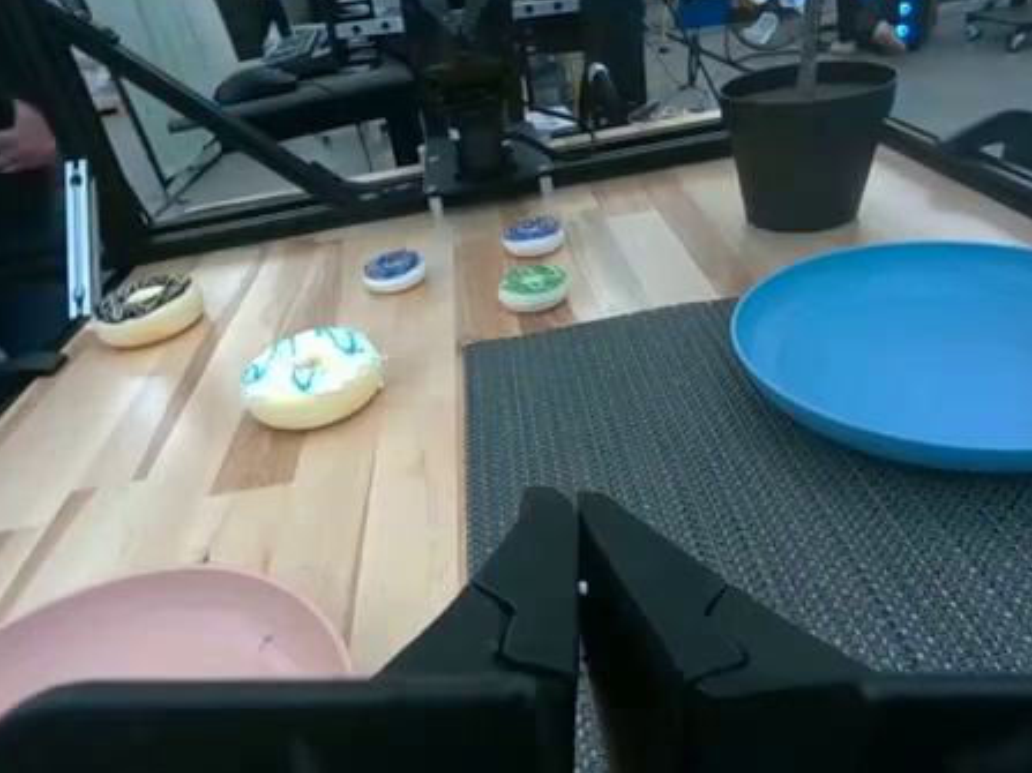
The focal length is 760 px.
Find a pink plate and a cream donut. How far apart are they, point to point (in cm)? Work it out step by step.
Pink plate: pixel (204, 624), depth: about 30.1 cm
Cream donut: pixel (310, 381), depth: about 42.3 cm
Offset in the image plane: about 10.0 cm
Depth offset = 42.3 - 30.1 = 12.2 cm
Distance = sqrt(offset in the image plane^2 + depth offset^2) = sqrt(10.0^2 + 12.2^2) = 15.8 cm
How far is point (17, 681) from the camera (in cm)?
29.0
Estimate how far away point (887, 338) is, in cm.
41.0
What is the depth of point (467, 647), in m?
0.064
